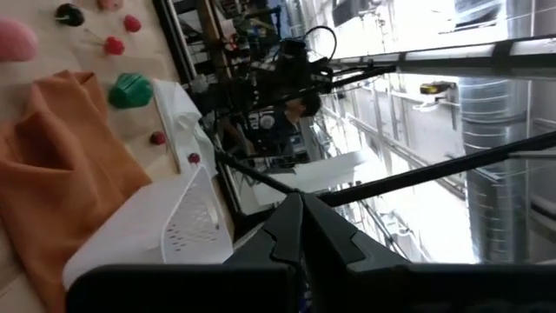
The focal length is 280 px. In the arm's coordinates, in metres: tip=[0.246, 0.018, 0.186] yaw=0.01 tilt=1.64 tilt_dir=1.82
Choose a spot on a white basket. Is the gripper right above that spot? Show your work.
White basket: at (172, 238)
Where the gripper would land: left of the picture
Error right in the picture ≈ 0.075 m
Error up in the picture ≈ 0.277 m
Picture right, in the arm's axes = (cos(yaw), sin(yaw)) = (cos(0.01), sin(0.01)) = (1.000, 0.010)
Picture up, in the arm's axes = (-sin(yaw), cos(yaw)) = (-0.010, 1.000)
Move = error right × picture right + error up × picture up = 0.075 × (1.000, 0.010) + 0.277 × (-0.010, 1.000) = (0.072, 0.278) m
Target = tip + move = (0.246, 0.018) + (0.072, 0.278) = (0.318, 0.296) m
Distance to move = √(0.072² + 0.278²) = 0.287 m
Lined up (within 0.02 m)? 0.287 ≥ 0.02, so no
